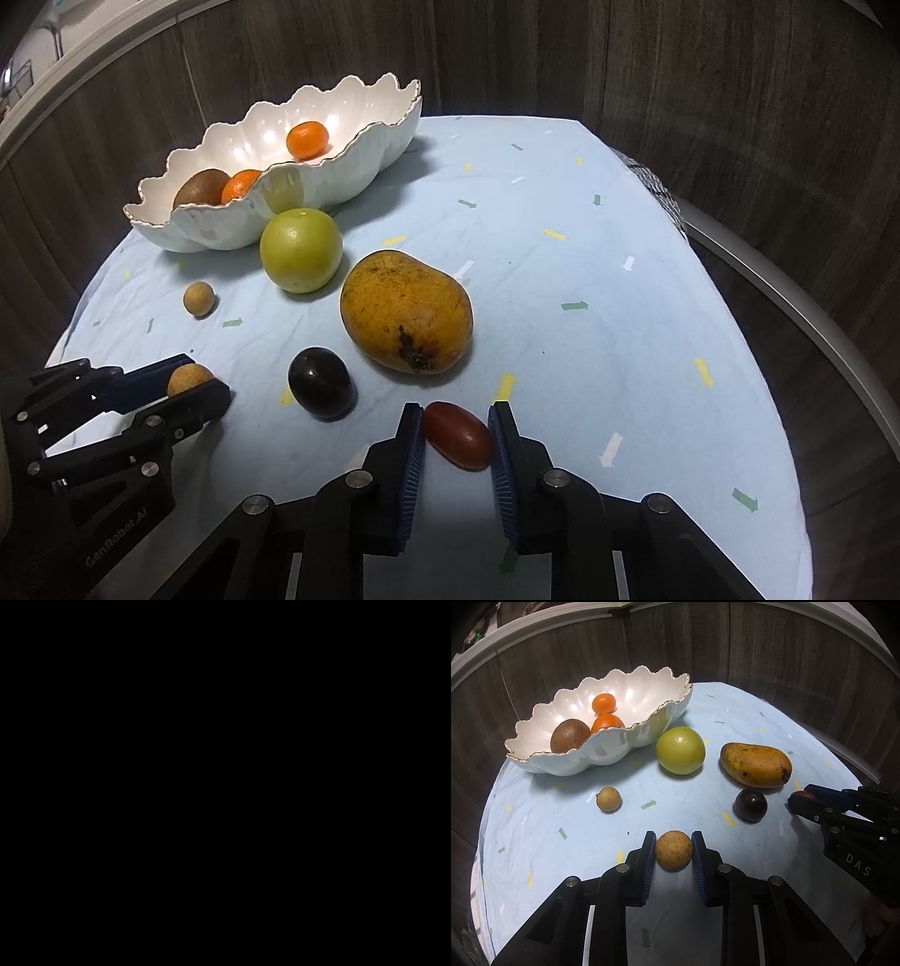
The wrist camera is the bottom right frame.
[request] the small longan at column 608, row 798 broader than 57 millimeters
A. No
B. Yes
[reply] A
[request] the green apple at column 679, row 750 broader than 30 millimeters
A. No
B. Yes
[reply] B
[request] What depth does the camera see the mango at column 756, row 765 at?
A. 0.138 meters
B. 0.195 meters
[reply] A
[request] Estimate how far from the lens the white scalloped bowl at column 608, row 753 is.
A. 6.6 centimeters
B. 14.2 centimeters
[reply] B
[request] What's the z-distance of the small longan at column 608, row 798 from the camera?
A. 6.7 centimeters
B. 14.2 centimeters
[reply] B
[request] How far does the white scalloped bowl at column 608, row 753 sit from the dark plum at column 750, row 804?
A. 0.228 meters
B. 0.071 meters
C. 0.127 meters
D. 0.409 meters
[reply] C
